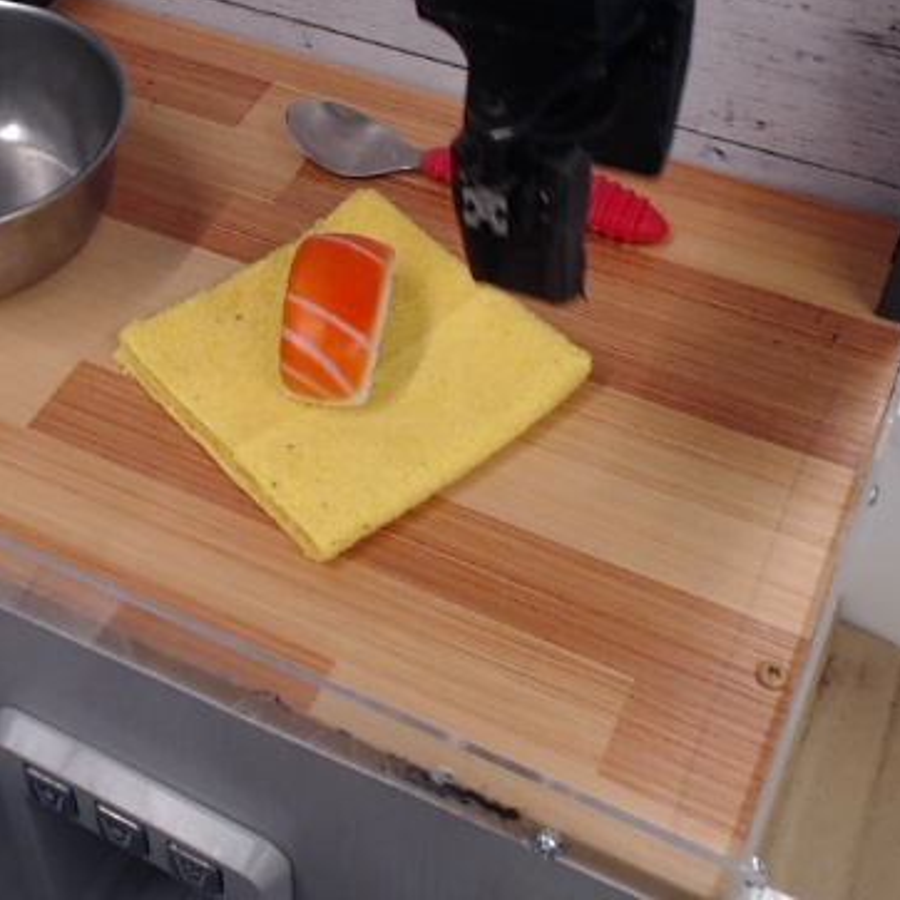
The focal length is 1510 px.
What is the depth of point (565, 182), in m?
0.326
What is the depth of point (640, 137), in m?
0.393
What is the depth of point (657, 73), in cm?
37.7
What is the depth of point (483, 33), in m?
0.337
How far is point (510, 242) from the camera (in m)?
0.357
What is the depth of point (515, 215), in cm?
33.1
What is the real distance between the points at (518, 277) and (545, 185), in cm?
4.1
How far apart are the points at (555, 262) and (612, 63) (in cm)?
5.4
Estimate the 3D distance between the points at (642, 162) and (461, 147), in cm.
8.4
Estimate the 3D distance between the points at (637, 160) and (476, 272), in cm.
6.6
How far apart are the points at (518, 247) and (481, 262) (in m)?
0.011
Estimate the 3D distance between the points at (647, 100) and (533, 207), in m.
0.069
